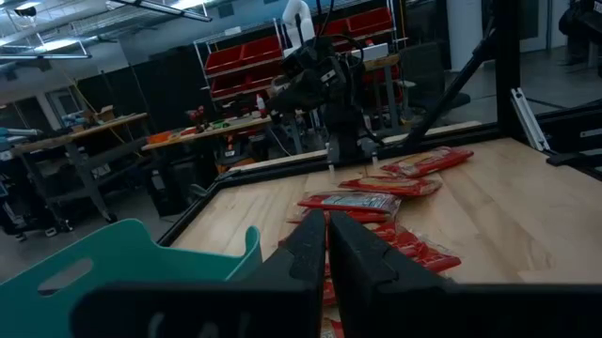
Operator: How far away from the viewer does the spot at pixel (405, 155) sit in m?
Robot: About 0.76 metres.
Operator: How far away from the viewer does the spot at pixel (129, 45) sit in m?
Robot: About 4.83 metres.
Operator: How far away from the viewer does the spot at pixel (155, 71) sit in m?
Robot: About 4.17 metres.
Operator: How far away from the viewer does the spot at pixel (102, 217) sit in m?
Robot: About 3.61 metres.
